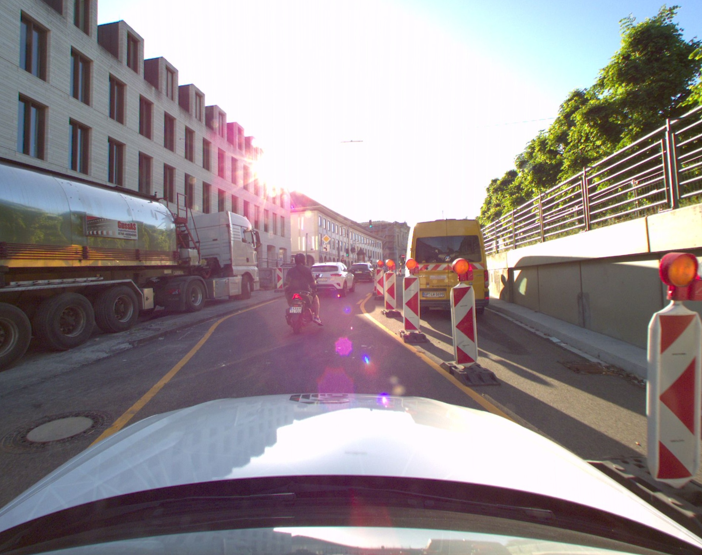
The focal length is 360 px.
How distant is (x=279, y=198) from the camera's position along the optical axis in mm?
43984

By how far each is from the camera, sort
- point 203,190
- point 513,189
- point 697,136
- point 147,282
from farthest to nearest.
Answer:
1. point 513,189
2. point 203,190
3. point 147,282
4. point 697,136

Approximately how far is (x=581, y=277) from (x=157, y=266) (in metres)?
10.3

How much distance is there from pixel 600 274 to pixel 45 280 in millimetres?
10077

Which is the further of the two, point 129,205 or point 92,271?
point 129,205

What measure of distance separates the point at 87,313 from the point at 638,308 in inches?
371

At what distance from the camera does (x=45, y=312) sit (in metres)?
5.78

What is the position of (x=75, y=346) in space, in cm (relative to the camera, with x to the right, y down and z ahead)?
(-515, 127, 622)

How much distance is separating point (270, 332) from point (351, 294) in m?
8.87

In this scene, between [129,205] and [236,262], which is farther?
[236,262]

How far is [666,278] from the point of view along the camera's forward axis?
524cm

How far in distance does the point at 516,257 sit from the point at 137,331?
32.4 ft

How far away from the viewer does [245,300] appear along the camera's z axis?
43.8 ft

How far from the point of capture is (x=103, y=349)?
6.12 meters

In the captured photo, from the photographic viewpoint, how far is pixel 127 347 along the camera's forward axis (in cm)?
615

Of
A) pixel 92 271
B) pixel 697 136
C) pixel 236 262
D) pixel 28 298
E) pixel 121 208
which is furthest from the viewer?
pixel 236 262

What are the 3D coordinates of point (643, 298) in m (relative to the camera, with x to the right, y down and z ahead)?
(4.16, 0.28, 5.68)

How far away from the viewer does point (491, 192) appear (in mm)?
37948

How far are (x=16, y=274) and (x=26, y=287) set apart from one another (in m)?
0.76

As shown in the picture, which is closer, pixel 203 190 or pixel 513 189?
pixel 203 190

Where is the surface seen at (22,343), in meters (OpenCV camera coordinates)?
(-5.35, 1.07, 5.32)

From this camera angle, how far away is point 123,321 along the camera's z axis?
7.46 metres

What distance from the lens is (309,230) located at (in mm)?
59346
